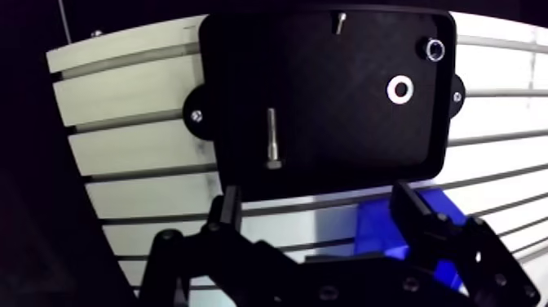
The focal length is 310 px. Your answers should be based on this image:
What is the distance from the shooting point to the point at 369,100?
0.780 feet

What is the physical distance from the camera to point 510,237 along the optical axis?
33.3 centimetres

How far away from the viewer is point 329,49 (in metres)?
0.220

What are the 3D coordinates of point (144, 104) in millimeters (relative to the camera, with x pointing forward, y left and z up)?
(235, 94, 41)

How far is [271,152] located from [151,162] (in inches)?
4.08

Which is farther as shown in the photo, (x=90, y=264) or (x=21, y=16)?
(x=90, y=264)

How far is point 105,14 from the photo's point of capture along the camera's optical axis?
20.3 centimetres

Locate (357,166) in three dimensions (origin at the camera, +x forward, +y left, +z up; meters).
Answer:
(0.263, -0.083, -0.008)

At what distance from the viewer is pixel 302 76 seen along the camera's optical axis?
0.228m

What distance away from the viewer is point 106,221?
28.7 centimetres

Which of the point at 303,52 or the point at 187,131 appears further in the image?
the point at 187,131

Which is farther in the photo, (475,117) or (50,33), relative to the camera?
(475,117)

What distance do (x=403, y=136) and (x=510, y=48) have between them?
155mm

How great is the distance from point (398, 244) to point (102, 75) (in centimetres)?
26.9

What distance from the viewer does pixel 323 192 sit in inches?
10.16

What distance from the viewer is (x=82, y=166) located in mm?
255

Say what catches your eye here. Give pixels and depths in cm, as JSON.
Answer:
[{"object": "bolt", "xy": [274, 139], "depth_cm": 23.6}, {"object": "table", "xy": [131, 90], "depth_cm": 23.0}, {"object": "tray", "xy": [325, 98], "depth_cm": 23.6}, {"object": "washer", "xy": [399, 89], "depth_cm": 23.3}]

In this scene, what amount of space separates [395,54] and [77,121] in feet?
0.887
